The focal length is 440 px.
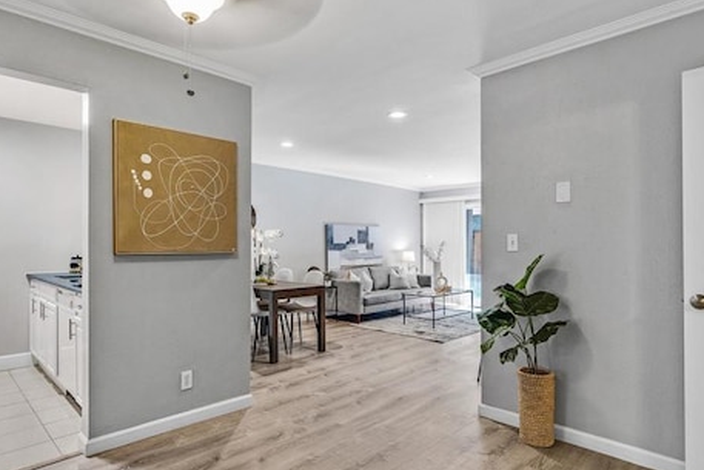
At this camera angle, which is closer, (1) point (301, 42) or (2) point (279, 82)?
(1) point (301, 42)

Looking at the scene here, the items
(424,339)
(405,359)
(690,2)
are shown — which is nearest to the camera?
(690,2)

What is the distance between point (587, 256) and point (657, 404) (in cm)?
87

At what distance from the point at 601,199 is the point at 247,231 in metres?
2.34

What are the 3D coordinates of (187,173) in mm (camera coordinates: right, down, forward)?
(-1079, -400, 2917)

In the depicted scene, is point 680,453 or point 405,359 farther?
point 405,359

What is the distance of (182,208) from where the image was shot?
2.89m

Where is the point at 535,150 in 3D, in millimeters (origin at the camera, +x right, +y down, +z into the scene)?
(1187, -545, 2896)

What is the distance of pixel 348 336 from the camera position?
5834 millimetres

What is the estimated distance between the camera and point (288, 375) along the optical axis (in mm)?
4088

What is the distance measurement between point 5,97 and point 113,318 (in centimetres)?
243

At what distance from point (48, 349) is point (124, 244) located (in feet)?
6.03

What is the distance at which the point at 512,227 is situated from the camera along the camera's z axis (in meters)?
2.99

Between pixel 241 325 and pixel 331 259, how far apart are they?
4626mm

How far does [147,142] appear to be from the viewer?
2.74 metres

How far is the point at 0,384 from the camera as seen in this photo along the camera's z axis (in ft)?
12.4

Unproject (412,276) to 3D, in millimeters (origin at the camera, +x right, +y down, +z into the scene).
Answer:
(1100, 771, 8124)

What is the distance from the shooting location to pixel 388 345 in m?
5.29

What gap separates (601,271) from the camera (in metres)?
2.59

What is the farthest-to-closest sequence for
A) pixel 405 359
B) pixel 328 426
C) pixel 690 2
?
pixel 405 359
pixel 328 426
pixel 690 2

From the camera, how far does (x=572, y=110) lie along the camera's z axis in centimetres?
274

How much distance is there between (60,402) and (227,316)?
1512mm

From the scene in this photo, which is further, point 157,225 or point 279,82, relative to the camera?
point 279,82
